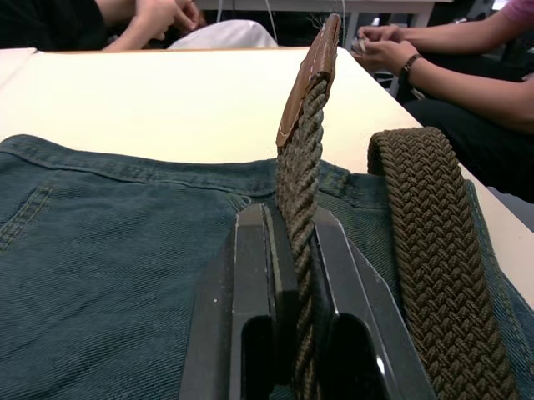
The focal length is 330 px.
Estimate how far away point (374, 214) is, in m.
0.159
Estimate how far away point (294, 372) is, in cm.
6.1
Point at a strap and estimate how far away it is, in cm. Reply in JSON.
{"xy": [453, 328], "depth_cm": 10.6}
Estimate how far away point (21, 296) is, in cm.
13.9
